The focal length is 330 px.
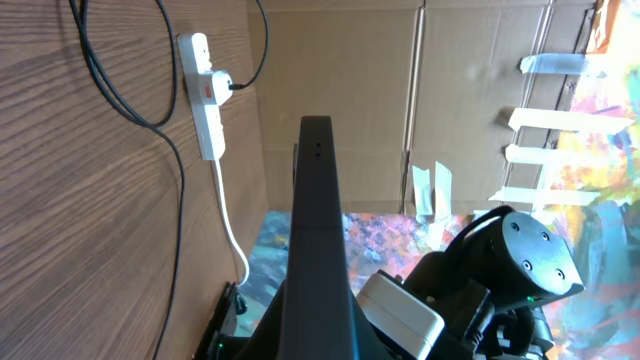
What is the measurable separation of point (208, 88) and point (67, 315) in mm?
339

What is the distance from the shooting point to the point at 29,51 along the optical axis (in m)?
0.257

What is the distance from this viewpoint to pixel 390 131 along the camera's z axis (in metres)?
0.956

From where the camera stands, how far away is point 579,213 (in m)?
1.049

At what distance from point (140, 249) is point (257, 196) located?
21.43 inches

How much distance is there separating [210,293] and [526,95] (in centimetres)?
93.6

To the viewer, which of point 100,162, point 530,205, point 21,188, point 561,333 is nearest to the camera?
point 21,188

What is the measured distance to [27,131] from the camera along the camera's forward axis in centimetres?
25.5

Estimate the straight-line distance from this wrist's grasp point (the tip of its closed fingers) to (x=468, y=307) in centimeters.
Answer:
16.0

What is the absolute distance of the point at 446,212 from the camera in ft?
3.516

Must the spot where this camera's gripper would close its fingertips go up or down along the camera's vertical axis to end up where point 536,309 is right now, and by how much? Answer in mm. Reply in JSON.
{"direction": "down", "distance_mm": 70}

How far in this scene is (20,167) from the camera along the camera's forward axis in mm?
250

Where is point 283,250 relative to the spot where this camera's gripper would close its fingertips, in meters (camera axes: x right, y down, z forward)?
(-0.134, 0.219, 1.087)

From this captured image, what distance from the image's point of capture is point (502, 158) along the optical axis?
97.4 centimetres

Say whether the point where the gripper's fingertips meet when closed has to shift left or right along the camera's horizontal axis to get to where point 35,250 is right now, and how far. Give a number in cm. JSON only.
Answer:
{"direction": "left", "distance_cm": 23.2}

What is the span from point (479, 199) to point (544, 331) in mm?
854

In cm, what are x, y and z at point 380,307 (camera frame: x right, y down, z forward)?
(2.9, 6.2, 15.8)

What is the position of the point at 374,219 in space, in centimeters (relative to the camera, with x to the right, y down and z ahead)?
(18.2, 13.0, 110.1)

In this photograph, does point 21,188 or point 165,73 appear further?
point 165,73

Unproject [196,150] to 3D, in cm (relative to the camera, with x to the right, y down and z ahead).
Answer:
(-21.0, -5.2, 55.0)

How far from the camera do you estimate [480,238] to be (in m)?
0.219

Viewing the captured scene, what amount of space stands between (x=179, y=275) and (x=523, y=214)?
0.465m

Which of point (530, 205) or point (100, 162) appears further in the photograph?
point (530, 205)

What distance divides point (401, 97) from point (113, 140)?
744 mm

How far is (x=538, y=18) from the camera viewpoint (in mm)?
799

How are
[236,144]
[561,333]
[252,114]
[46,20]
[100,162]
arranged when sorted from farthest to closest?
[561,333] → [252,114] → [236,144] → [100,162] → [46,20]

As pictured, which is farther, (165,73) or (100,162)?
(165,73)
